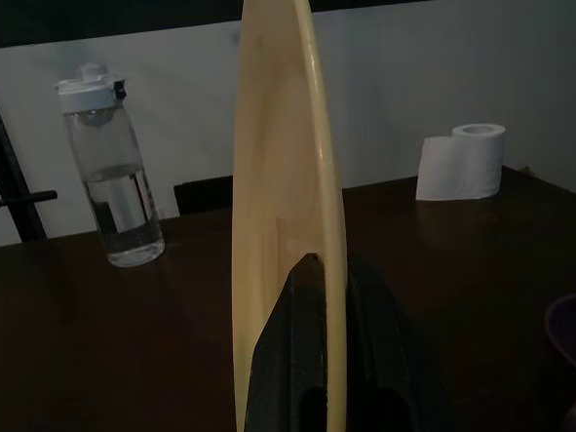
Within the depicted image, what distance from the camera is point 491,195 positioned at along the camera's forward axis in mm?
568

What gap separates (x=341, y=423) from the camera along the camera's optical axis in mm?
66

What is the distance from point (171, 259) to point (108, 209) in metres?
0.098

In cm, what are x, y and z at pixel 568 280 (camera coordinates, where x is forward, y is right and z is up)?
(37.6, 26.5, -6.1)

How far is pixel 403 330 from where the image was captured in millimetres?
73

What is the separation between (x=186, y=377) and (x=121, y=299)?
162 mm

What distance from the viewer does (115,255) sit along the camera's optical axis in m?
0.496

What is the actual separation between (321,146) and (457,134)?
550 mm

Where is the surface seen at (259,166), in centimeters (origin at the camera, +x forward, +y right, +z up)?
(20.4, -1.4, 2.6)

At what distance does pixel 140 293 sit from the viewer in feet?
1.453

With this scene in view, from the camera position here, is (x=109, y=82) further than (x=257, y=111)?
Yes

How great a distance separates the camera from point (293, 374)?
65 mm

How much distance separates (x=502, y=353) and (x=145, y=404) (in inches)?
10.67

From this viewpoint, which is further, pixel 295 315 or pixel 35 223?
pixel 35 223

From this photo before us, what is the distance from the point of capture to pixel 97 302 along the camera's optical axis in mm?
433

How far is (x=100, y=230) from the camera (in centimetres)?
49.0

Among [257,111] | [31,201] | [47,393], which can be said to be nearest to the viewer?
[257,111]

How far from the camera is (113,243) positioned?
48.8 centimetres

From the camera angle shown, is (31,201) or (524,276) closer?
(524,276)

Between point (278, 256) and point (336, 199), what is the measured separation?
122 millimetres

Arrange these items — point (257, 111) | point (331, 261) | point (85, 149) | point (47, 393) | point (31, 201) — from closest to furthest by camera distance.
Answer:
point (331, 261)
point (257, 111)
point (47, 393)
point (85, 149)
point (31, 201)

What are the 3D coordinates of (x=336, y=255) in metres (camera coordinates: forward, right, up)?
(0.073, 0.009, -0.007)

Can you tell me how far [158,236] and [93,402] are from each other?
0.247 m
